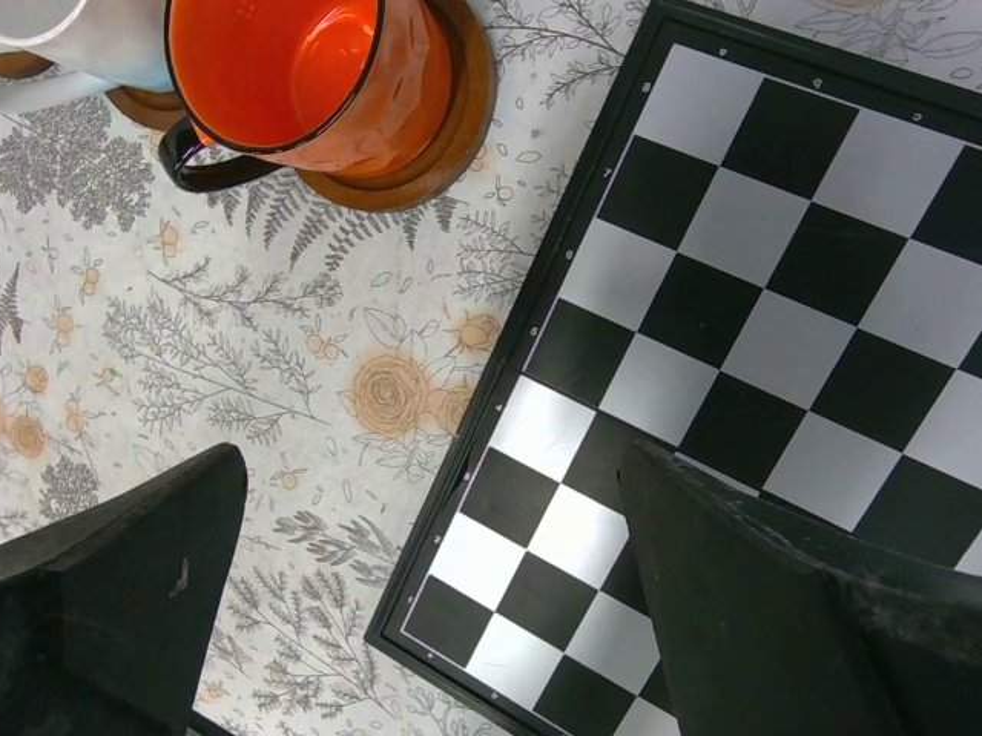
do i go right to grab the chessboard located at (840, 307)? Answer yes or no. yes
